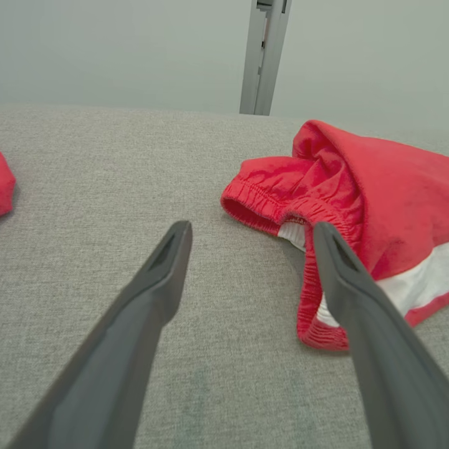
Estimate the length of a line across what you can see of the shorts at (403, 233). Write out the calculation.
Real size ≈ 13.7 cm
Endpoints: (337, 128), (448, 303)
Size in the image = √((448 − 337)² + (303 − 128)²) = 207 px
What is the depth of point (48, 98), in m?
0.609
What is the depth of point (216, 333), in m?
0.168
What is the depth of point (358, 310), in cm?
7.4
